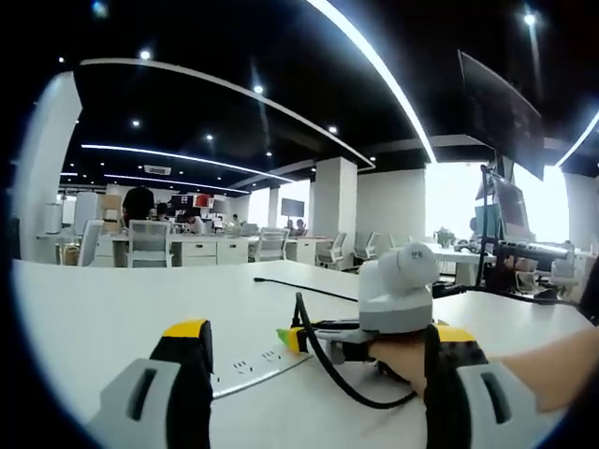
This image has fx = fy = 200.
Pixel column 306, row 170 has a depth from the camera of 6.06 metres.
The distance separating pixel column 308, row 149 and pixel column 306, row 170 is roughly 1.44 metres.
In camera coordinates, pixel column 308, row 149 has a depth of 4.63 metres.
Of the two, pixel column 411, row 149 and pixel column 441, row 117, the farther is pixel column 411, row 149.
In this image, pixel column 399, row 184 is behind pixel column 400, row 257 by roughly 4.83 metres.
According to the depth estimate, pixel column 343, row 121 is 3.34 metres from the camera.
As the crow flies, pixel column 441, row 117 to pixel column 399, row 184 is 2.58 metres.
